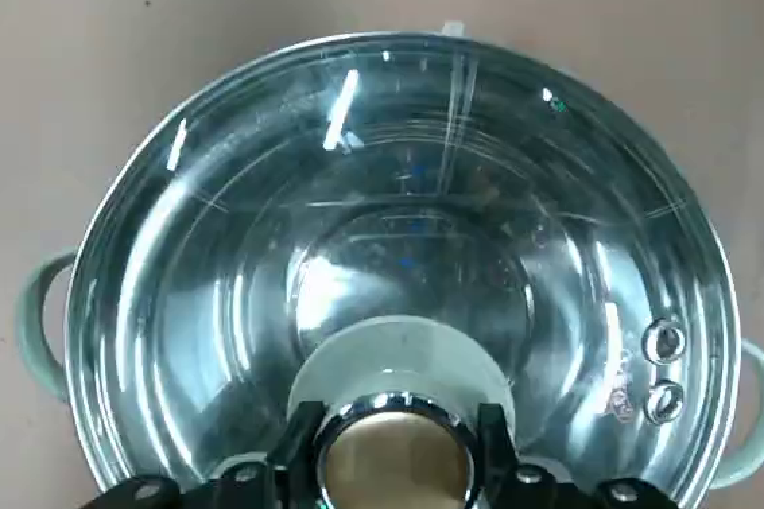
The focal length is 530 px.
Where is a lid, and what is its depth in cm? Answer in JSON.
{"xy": [349, 181], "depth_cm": 22.9}
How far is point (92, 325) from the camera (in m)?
0.190
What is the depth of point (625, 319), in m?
0.215
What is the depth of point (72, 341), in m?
0.187
